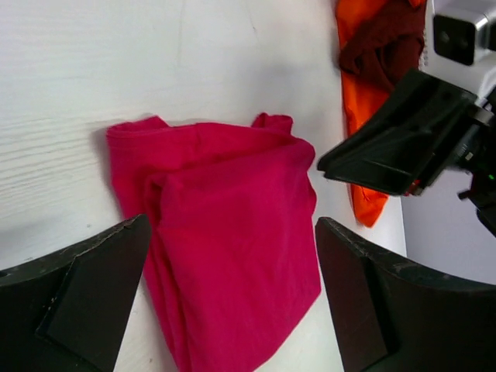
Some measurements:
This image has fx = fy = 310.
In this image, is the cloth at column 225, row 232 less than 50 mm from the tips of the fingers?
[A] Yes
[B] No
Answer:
B
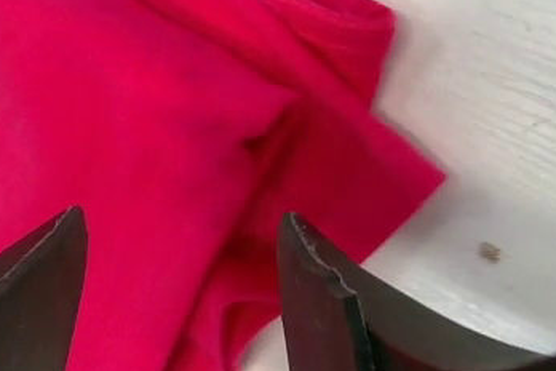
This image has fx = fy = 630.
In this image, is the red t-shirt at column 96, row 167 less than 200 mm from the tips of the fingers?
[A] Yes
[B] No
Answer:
A
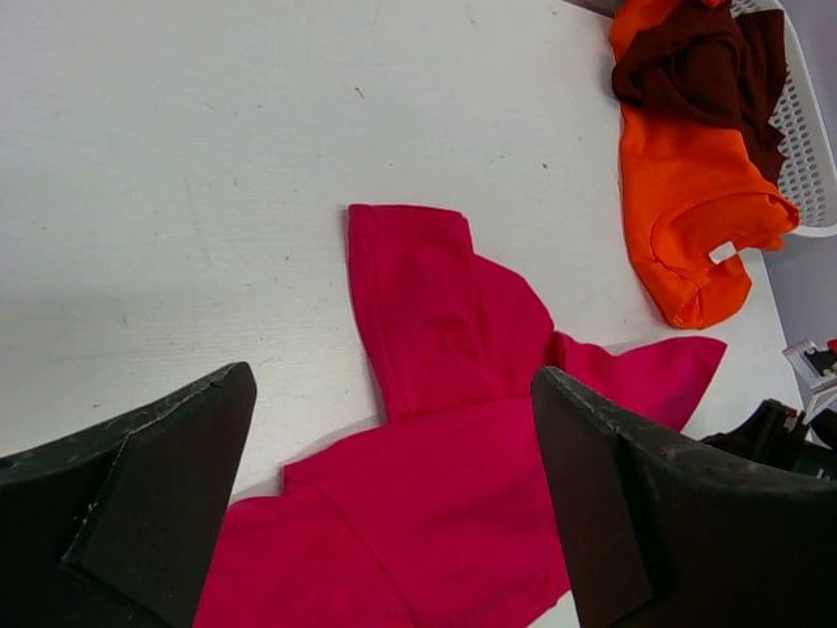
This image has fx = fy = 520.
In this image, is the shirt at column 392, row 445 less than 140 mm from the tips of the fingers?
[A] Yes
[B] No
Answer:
B
